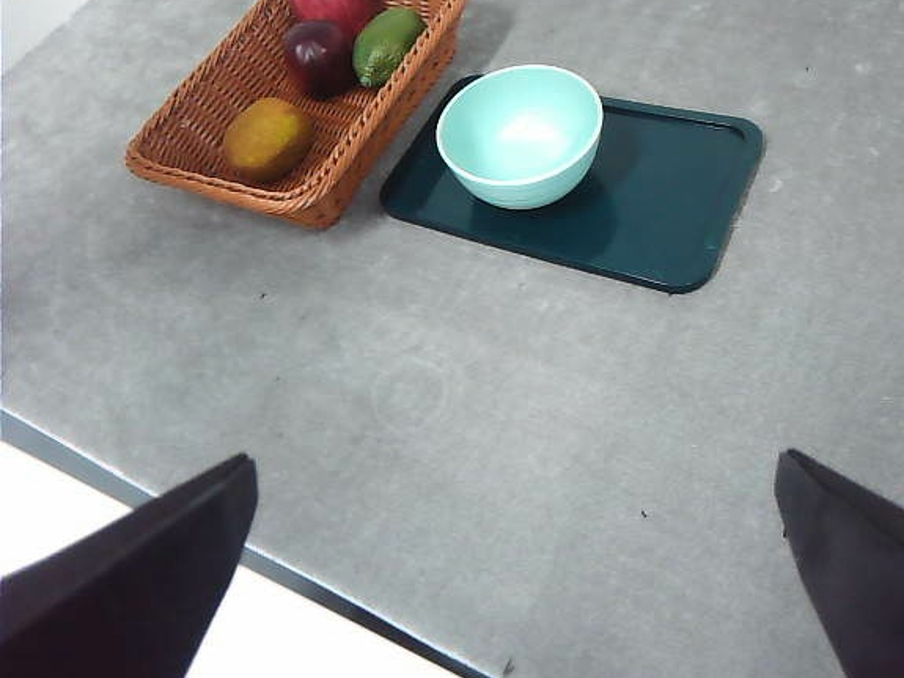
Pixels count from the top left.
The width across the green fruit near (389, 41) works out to 43 millimetres.
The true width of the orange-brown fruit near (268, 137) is 69 millimetres.
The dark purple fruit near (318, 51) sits 594 millimetres from the camera.
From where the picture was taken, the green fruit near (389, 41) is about 587 millimetres away.
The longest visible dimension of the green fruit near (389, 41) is 75 millimetres.
